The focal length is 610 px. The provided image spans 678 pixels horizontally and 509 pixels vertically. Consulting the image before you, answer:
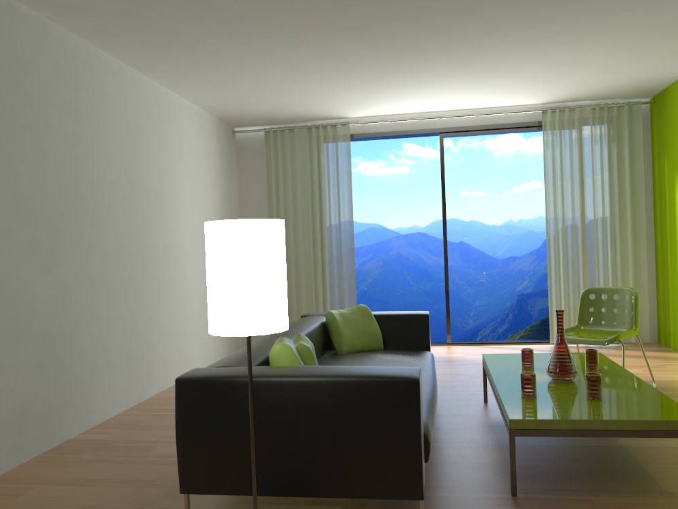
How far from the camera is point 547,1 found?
3.78m

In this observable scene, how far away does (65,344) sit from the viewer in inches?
151

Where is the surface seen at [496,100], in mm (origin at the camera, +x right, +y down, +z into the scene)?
(1646, -1609, 6337)

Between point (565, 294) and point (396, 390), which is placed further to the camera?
point (565, 294)

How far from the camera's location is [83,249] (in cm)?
406

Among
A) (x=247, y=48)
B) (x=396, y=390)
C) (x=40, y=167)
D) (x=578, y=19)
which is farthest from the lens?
(x=247, y=48)

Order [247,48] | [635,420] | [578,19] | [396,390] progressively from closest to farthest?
1. [396,390]
2. [635,420]
3. [578,19]
4. [247,48]

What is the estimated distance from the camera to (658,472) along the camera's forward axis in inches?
114

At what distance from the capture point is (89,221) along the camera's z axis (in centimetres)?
414

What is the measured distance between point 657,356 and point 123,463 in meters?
4.91

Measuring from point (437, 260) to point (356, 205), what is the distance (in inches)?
83.0

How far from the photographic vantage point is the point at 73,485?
3043mm

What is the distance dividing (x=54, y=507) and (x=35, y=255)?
4.88 feet

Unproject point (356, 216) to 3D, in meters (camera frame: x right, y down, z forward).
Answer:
(0.37, -0.82, 13.06)

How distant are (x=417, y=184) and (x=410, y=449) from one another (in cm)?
1104

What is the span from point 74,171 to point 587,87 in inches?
186

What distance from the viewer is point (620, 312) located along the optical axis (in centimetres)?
469

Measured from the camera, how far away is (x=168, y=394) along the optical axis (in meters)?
4.98

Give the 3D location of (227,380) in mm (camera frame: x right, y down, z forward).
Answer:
(-455, 514, 2463)

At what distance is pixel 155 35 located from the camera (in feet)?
13.6

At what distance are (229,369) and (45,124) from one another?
2.16 meters

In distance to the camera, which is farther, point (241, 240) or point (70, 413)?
point (70, 413)
